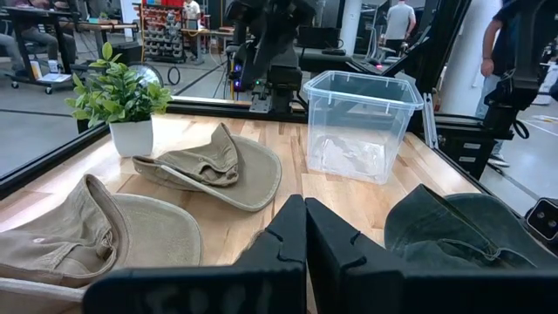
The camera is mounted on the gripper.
For the small potted plant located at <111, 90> to end up at the bin located at <363, 105>, does it shift right or left?
Answer: right
Does pushing the gripper 30 cm ahead make its fingertips undershoot the tan hat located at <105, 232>?
Answer: no
Should the gripper translate right or left in the image frame to decrease separation from the tan hat?
Answer: left
The tan hat stays put while the bin located at <363, 105> is moved to it. Is that move closer to the camera or farther from the camera?
Answer: closer
camera-relative depth of the tan hat versus the small potted plant: closer or farther?
Answer: closer
With respect to the picture, does the bin located at <363, 105> head down or up to reach the tan hat?
Answer: down
Please state whether the tan hat is down or up from the small potted plant in the image frame.
Answer: down
